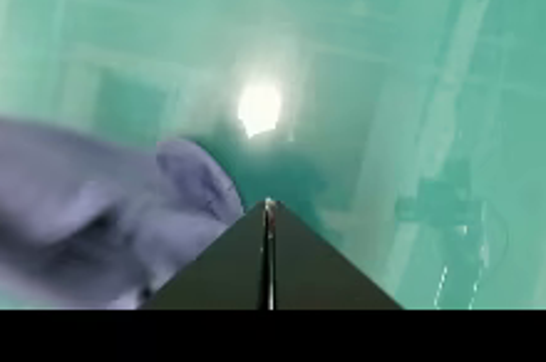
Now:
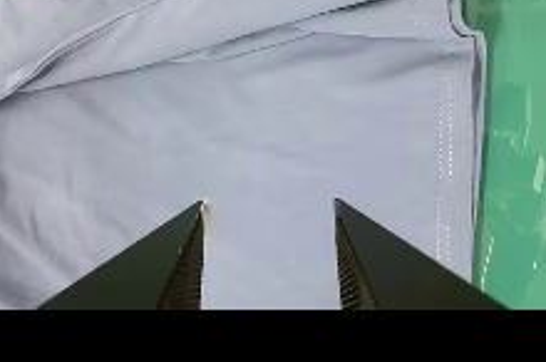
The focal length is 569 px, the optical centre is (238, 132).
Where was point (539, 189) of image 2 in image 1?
out of view
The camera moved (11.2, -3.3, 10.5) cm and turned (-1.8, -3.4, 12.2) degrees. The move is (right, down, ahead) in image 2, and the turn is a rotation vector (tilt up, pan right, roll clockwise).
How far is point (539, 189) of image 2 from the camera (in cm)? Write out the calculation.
In image 1: out of view, so can't triangulate
Depth by eye: about 33.6 cm
